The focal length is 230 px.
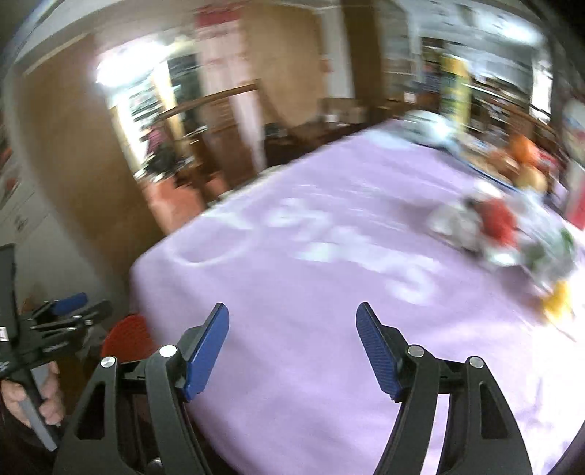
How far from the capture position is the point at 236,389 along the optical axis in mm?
160

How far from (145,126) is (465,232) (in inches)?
185.13

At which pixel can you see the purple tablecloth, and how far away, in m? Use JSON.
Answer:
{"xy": [329, 292], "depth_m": 0.223}

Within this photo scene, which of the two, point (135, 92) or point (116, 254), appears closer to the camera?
point (116, 254)

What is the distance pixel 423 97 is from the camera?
144.6cm

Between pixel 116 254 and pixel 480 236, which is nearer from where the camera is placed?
pixel 480 236

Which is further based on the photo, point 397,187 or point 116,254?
point 116,254

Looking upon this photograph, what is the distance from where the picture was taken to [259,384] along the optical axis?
0.162 m

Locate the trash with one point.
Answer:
[512, 234]

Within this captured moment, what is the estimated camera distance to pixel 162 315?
0.219 m

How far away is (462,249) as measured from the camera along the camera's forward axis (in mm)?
230

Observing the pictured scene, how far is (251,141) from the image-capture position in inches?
67.97

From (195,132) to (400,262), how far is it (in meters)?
3.579

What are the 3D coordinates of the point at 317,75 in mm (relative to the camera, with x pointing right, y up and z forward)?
(257, 1861, 1879)

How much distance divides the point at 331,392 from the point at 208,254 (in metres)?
0.223

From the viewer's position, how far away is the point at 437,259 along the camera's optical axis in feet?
0.750

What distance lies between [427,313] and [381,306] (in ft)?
0.160

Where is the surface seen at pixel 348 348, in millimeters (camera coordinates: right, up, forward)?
(47, -86, 178)

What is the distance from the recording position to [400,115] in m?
1.626
